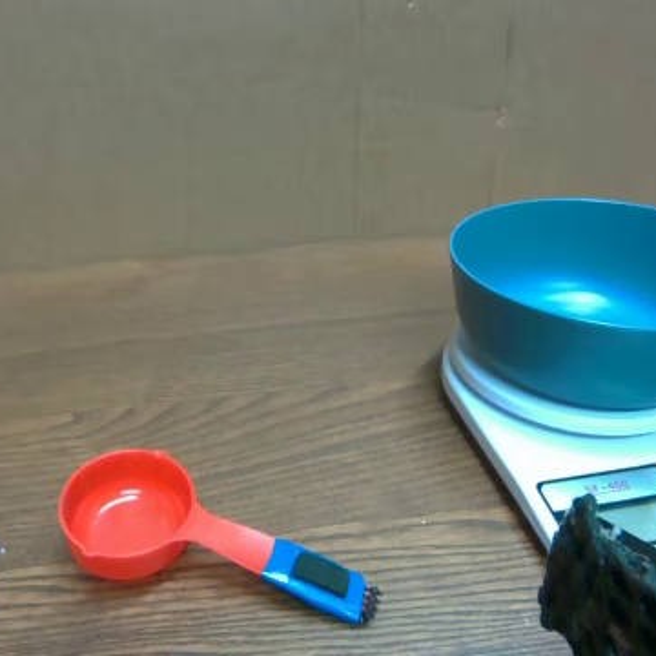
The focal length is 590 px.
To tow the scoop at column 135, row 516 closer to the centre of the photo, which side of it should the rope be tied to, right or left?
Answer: right
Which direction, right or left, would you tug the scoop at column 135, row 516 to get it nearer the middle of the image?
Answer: right
